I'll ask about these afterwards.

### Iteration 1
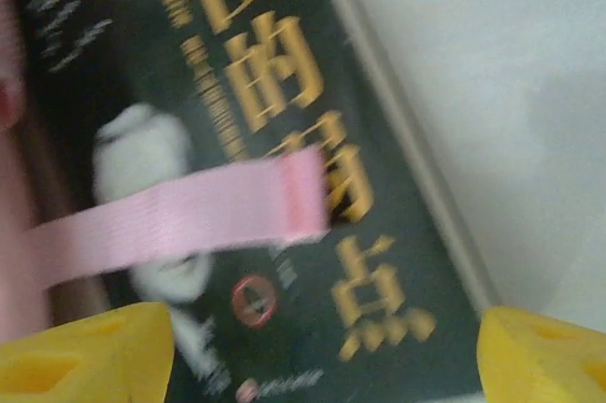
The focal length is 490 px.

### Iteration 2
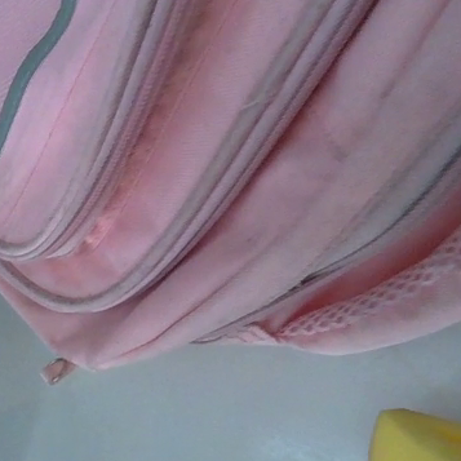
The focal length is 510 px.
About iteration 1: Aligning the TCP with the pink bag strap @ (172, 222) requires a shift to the left.
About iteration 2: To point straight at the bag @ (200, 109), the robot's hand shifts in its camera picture up.
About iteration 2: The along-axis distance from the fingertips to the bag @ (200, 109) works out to 9.4 cm.
